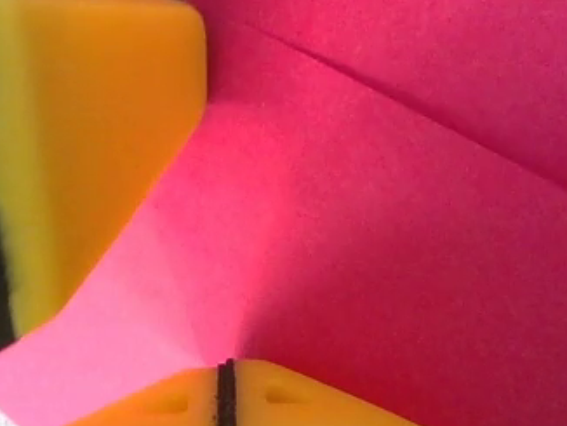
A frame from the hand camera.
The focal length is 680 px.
Comparing how far the spot at (82, 369) and the spot at (529, 322) are from the camera, the nearer is the spot at (529, 322).
Judging by eye, the spot at (359, 39) is 8 cm from the camera.
Measured from the camera, the spot at (298, 360) is 10 cm away.
In camera coordinates, the spot at (176, 385) has a depth of 9 cm.
The image puts the spot at (96, 11) at a depth of 6 cm.
